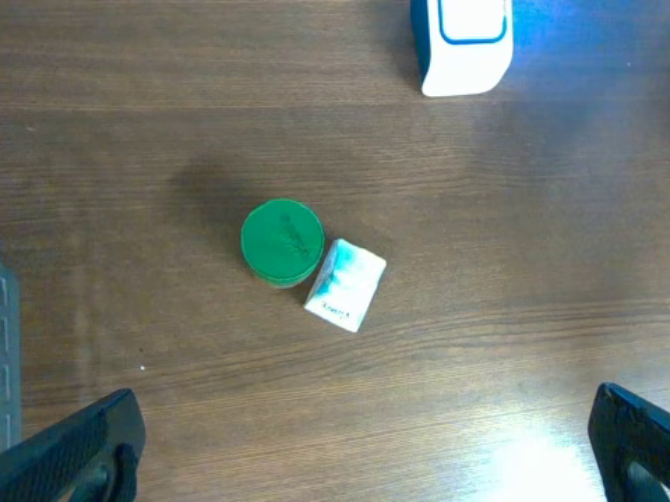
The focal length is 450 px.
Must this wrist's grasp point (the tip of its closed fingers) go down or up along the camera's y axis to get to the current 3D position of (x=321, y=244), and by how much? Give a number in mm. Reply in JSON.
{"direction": "up", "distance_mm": 39}

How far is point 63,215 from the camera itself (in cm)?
42.8

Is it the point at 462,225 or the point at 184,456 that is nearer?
the point at 184,456

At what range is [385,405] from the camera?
0.437 m

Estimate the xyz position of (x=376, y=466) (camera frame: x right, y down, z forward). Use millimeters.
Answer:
(40, 205, 427)

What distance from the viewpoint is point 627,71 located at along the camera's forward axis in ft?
1.770

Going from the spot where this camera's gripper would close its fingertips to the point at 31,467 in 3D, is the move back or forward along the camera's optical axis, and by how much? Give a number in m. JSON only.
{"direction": "back", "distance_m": 0.026}

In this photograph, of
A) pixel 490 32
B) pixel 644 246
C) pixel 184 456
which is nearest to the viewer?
pixel 184 456

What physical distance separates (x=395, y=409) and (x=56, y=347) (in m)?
0.310

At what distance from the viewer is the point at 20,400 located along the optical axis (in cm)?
39.6

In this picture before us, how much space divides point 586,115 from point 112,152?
1.716ft

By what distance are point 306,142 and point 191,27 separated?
0.166m

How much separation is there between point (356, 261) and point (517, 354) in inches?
7.93

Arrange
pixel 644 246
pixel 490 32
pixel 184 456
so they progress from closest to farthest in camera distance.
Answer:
pixel 184 456 < pixel 490 32 < pixel 644 246

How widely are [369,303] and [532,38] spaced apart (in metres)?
0.383

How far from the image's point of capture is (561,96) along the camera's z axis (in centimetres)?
52.0

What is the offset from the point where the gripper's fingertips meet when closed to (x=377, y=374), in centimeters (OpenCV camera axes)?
(3.6, 8.7, 34.6)

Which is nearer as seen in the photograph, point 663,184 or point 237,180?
point 237,180

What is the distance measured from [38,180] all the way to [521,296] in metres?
0.484

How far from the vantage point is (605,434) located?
8.6 cm

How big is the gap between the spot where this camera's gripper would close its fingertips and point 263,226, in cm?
28.4

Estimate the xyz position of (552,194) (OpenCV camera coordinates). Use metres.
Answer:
(0.247, -0.064, 0.498)

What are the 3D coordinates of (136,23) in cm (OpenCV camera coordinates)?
(-19.8, -22.8, 46.7)

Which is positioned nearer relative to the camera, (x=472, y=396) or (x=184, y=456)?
(x=184, y=456)

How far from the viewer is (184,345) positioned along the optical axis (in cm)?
42.4

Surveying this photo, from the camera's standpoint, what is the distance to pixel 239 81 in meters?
0.471

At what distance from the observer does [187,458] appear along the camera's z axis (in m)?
0.409
